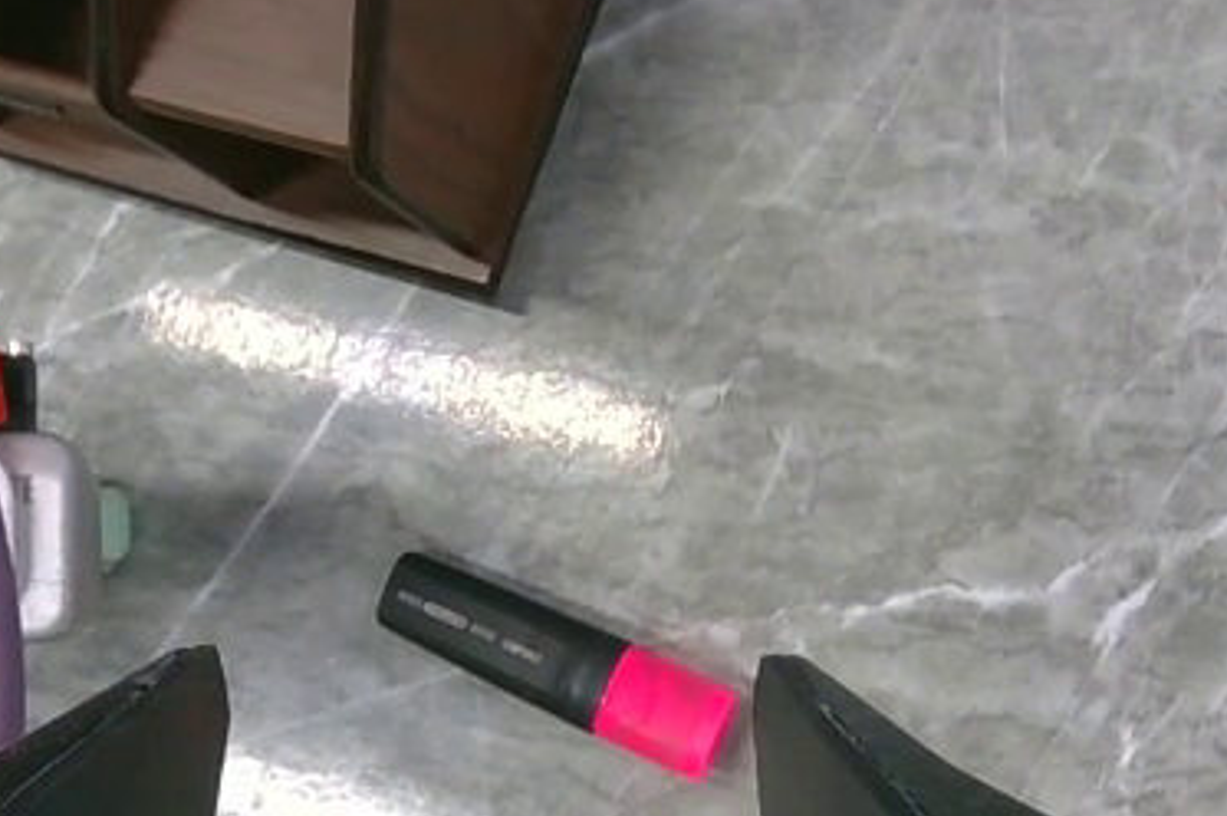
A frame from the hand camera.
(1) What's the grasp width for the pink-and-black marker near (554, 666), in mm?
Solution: 27mm
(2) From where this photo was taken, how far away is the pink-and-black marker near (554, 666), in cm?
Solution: 35.5cm
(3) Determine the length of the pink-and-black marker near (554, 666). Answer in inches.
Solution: 4.3in
